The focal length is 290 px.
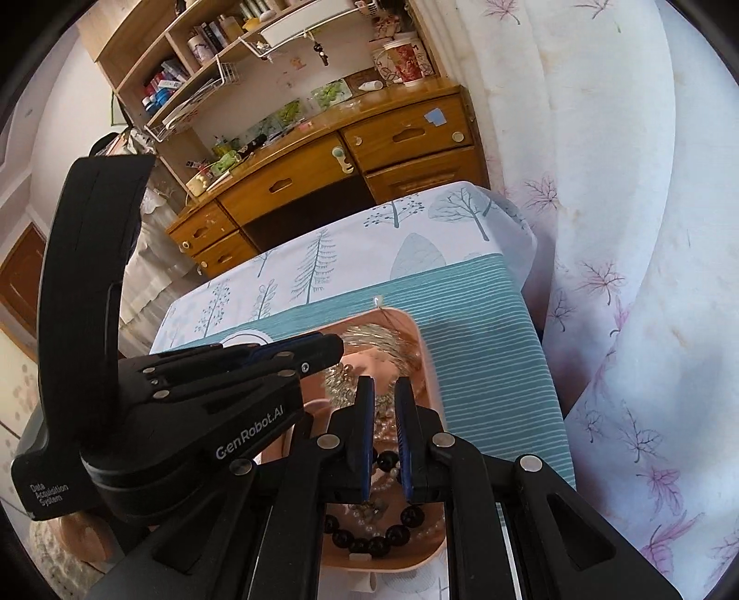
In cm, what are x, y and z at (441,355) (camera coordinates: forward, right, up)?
(22.2, 4.8, -3.0)

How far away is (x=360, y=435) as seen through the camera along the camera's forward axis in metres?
0.083

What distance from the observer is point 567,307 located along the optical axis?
1.303 feet

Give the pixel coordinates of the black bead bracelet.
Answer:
(374,543)

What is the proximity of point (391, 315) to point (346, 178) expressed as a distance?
0.714 meters

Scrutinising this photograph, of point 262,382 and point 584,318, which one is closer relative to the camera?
point 262,382

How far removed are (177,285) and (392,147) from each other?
1084 millimetres

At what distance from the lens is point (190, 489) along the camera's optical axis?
5.2 cm

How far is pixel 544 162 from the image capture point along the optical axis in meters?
0.374

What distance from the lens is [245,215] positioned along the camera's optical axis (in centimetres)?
87.3

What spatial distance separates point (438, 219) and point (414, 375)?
0.666ft

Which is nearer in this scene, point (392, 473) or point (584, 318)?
point (392, 473)

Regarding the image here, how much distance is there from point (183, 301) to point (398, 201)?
50.1 centimetres

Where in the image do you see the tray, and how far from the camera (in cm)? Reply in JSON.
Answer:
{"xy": [432, 383], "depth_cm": 16.6}

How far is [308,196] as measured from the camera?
2.716ft

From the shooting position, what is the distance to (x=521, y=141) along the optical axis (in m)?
0.367

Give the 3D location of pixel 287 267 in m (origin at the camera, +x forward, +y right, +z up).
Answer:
(0.391, -0.135, 0.073)

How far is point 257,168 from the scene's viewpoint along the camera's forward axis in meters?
0.732

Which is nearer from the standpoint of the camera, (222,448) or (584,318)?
(222,448)
